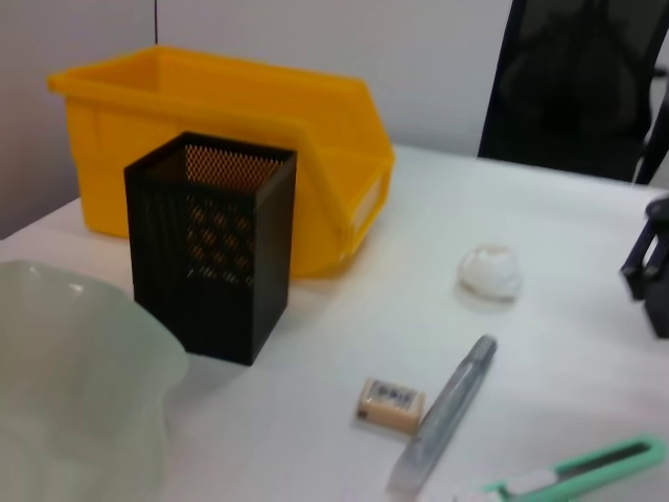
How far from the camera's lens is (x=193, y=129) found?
1.336 feet

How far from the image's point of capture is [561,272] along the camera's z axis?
0.493 m

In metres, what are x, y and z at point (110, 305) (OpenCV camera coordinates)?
(-0.106, 0.026, 0.314)

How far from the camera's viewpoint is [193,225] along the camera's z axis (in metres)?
0.324

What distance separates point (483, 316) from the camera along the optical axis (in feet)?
1.406

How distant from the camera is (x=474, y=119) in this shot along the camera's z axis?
755mm

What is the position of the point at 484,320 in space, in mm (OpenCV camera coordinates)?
(105, 45, 423)

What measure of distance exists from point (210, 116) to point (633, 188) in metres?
0.482

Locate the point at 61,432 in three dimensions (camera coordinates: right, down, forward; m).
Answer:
(-0.125, 0.085, 0.303)

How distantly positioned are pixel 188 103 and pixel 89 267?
0.138 metres

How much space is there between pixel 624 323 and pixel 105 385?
33.4cm

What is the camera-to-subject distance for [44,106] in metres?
0.575

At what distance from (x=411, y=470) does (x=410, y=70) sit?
546mm

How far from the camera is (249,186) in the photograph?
0.383 meters

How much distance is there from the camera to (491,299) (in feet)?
1.475

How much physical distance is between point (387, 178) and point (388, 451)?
25.1cm

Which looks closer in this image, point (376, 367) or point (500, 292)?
point (376, 367)

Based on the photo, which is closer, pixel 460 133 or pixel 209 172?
pixel 209 172

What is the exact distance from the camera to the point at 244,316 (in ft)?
1.126

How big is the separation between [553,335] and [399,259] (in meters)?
0.127

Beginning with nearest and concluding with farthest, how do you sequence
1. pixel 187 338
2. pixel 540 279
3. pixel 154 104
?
pixel 187 338 → pixel 154 104 → pixel 540 279

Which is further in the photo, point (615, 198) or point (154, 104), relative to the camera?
point (615, 198)

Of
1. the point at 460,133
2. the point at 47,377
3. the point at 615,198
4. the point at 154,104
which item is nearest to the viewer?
the point at 47,377
